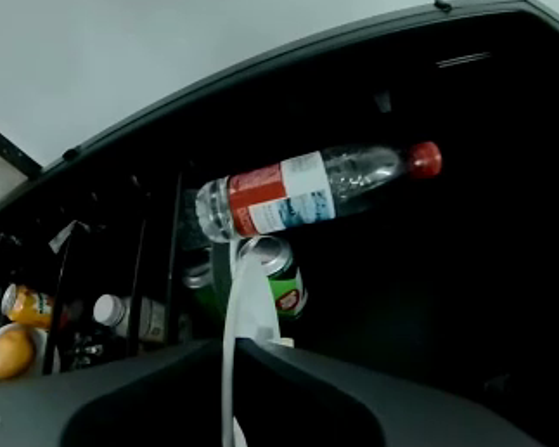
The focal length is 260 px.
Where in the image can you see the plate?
(239,298)

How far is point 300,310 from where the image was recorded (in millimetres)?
325

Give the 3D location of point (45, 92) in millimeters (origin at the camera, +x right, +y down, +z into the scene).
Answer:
(-493, -287, 390)

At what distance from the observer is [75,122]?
0.47m

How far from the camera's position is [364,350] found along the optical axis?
1.199ft

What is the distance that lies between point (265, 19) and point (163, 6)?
0.18 metres

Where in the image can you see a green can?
[276, 269]

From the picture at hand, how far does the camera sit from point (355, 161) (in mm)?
222

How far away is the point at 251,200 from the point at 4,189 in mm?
799

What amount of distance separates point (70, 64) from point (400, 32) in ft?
1.84

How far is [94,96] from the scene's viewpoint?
0.43m

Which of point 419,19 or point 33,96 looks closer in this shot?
point 419,19

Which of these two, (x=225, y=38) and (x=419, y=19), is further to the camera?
(x=225, y=38)

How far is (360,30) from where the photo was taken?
181 mm

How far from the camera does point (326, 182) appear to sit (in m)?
0.22

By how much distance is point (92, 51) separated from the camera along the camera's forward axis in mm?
357

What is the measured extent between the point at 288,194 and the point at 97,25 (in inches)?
18.41

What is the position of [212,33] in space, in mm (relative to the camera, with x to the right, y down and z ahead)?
(-108, -334, 387)

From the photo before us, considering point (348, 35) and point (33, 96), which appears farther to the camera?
point (33, 96)
